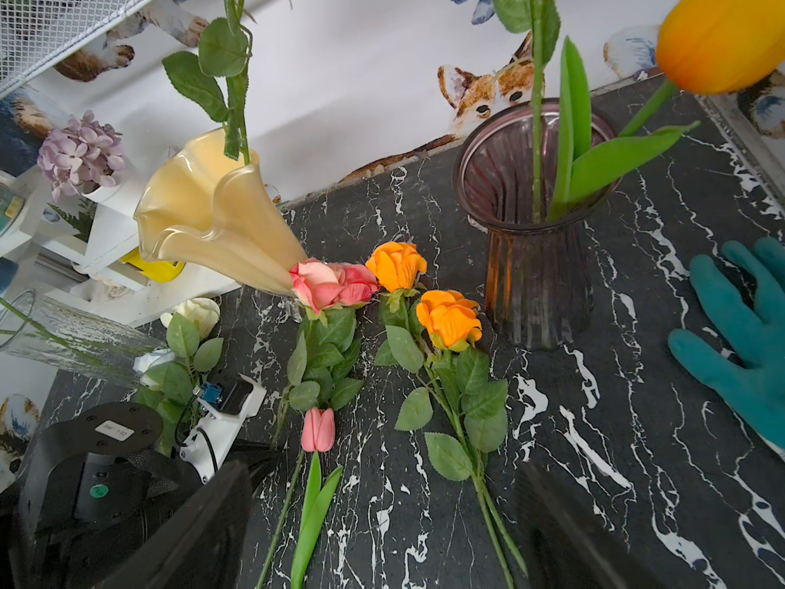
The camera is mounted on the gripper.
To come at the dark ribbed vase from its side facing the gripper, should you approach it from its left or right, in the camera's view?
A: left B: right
A
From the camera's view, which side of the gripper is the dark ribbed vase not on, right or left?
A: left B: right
A
